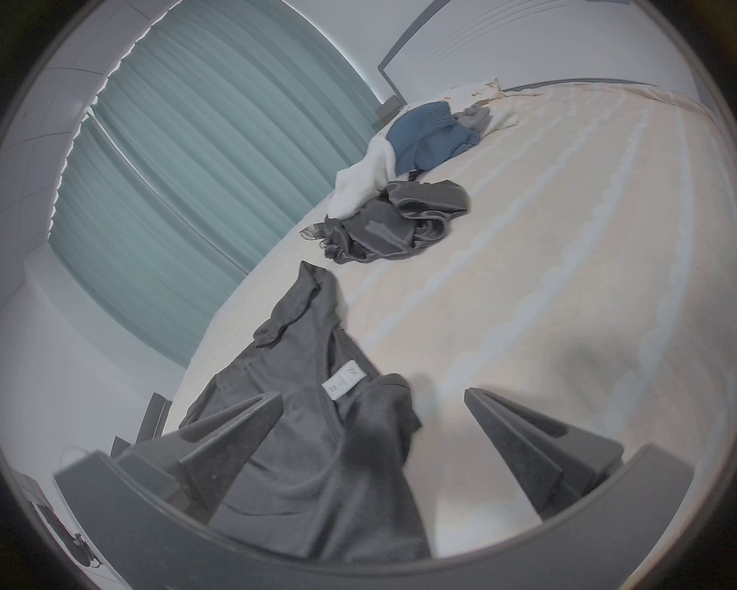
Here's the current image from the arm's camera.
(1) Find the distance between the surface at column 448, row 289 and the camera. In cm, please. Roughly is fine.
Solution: That's 16 centimeters.
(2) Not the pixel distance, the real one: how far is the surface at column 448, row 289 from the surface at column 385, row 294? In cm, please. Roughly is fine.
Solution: My estimate is 6 centimeters.
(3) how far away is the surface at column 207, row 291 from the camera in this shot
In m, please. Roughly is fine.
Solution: 1.49 meters from the camera.
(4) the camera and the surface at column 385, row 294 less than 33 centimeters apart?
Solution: yes
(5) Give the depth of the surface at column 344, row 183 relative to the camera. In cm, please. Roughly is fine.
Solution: Its depth is about 30 centimeters.
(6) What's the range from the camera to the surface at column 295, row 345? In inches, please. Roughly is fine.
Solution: Depth: 9 inches.
